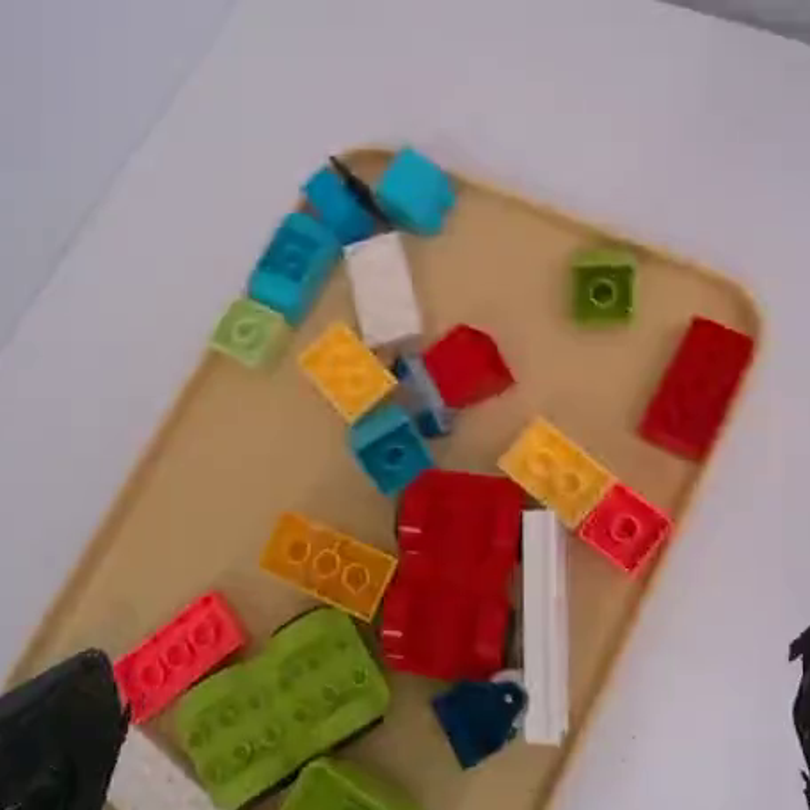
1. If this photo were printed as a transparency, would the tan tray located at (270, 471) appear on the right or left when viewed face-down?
right
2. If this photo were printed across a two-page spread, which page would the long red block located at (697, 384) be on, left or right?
right
